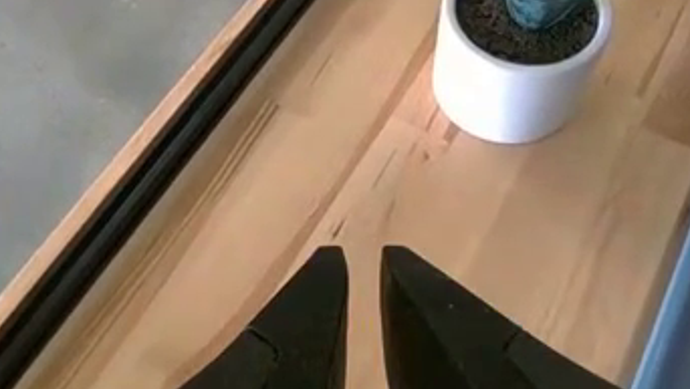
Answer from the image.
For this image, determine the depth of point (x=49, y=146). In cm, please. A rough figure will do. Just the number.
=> 143
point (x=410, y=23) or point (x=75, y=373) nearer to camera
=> point (x=75, y=373)
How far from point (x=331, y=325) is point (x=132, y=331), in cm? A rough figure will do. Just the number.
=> 32
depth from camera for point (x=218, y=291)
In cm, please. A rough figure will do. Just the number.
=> 38
